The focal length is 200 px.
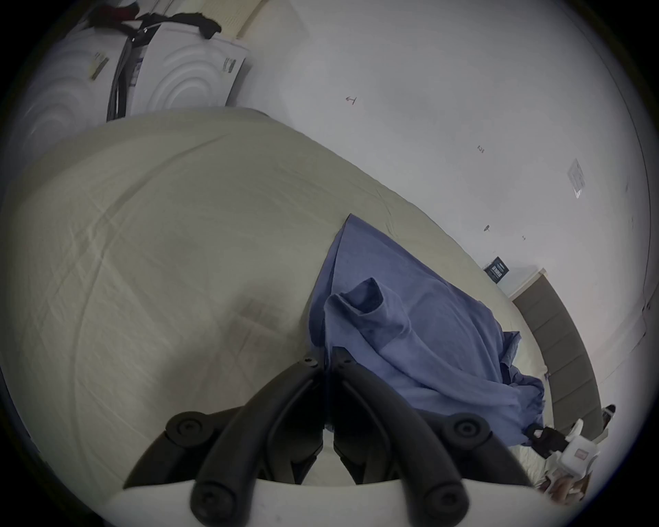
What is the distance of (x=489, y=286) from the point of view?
0.707 metres

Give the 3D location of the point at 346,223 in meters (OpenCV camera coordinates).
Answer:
(0.028, -0.070, 0.328)

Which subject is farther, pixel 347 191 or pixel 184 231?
pixel 347 191

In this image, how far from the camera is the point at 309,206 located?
31.4cm

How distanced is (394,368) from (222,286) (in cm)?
18.3

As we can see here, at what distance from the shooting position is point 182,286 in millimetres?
135

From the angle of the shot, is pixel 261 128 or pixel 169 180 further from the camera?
pixel 261 128

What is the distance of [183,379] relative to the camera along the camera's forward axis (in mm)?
94

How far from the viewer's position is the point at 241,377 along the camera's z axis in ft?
0.388

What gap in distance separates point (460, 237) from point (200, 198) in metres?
1.161

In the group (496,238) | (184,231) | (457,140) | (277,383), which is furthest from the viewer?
(496,238)

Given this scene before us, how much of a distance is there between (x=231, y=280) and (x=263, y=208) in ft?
0.420

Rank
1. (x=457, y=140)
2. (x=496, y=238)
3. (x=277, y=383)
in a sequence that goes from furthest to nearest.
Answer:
(x=496, y=238) > (x=457, y=140) > (x=277, y=383)

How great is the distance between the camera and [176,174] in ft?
0.677

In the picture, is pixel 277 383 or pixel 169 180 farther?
pixel 169 180

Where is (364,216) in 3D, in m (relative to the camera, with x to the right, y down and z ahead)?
(0.073, -0.101, 0.400)

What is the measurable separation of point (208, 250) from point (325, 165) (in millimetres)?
475

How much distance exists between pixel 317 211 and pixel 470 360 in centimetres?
37.3

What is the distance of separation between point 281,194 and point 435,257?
419 mm

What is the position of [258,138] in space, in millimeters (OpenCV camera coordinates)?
(-195, -346, 441)

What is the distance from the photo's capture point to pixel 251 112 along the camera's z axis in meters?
0.654

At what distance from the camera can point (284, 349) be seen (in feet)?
0.492

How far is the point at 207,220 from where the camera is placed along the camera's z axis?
19.1 centimetres
